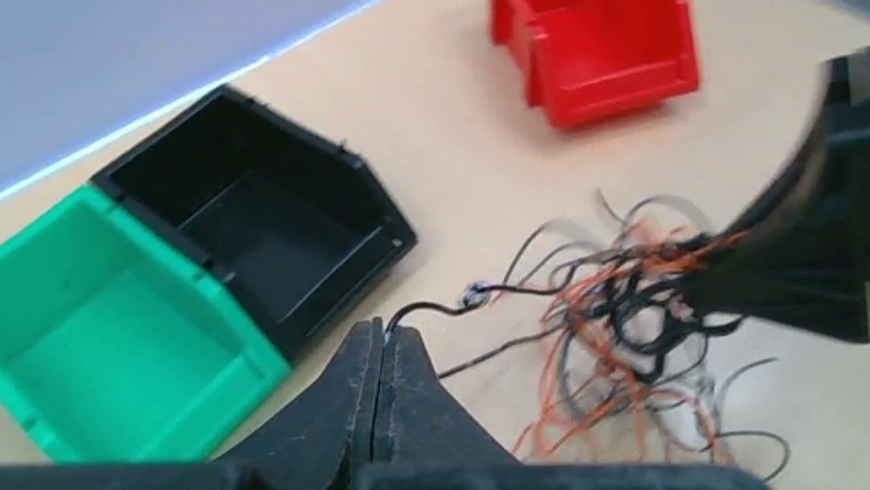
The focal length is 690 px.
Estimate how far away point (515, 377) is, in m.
0.43
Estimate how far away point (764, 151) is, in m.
0.52
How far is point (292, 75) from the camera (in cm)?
62.8
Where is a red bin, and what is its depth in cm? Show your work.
Location: (593, 22)
Edges: (494, 42), (686, 0)
Span in pixels = sqrt((686 - 494)^2 + (42 - 0)^2) = 197 px
Real span ≈ 16.9 cm
Depth = focal length * real span / span in pixels = 690 * 16.9 / 197 = 59.2 cm
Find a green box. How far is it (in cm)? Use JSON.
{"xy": [121, 356], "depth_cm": 45.9}
